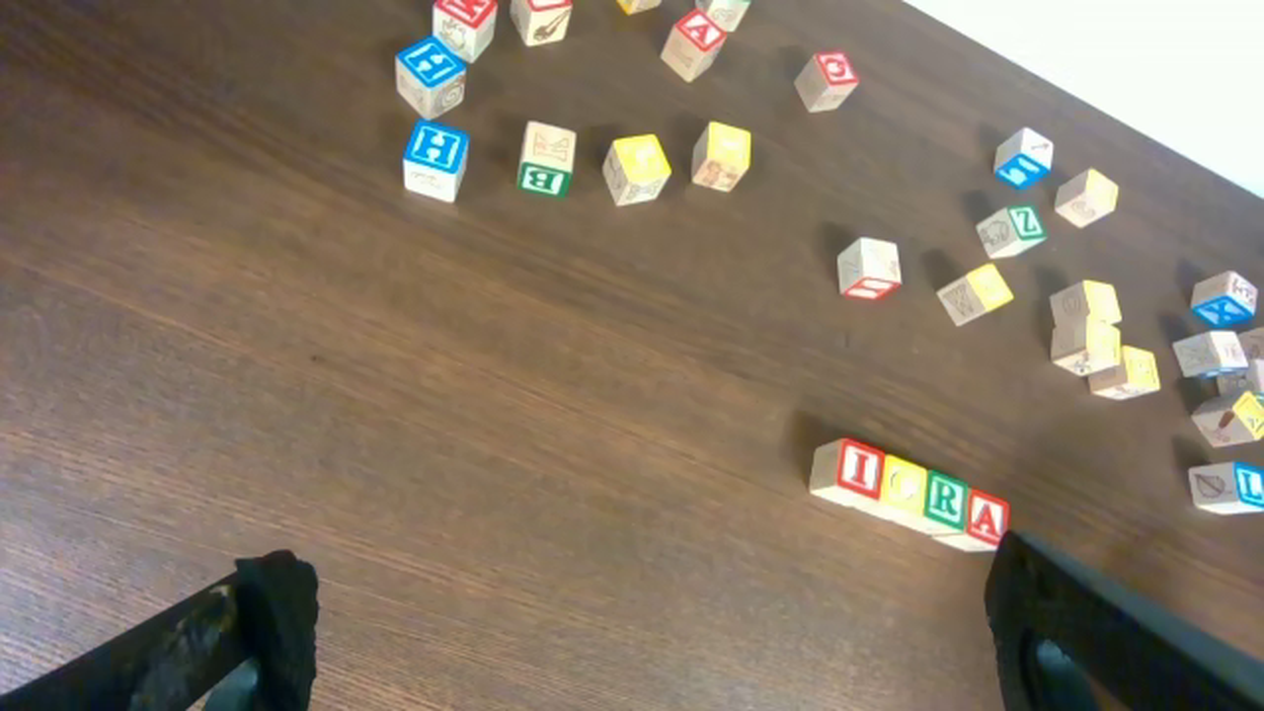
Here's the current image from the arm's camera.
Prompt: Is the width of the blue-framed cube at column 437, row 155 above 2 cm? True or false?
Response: true

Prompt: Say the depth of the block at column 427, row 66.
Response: Approximately 37.8 cm.

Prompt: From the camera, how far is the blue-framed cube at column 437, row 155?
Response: Estimated at 36.2 cm.

